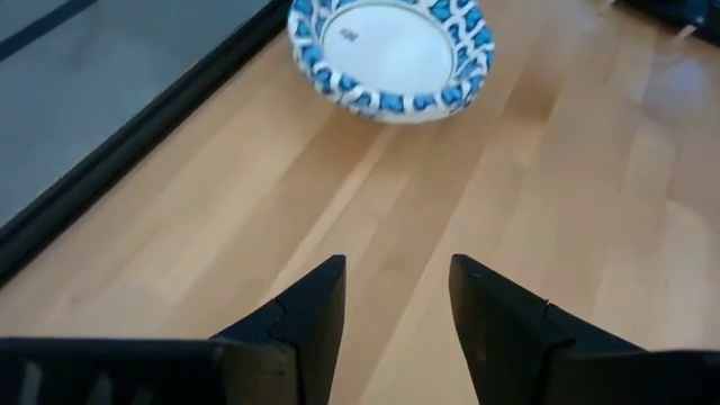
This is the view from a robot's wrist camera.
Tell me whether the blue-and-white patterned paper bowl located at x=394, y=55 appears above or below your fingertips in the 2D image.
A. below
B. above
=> B
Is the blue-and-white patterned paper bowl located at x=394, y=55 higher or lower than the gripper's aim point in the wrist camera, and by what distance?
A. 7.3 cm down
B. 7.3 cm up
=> B
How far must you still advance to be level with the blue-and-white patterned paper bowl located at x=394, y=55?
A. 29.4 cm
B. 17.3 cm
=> A
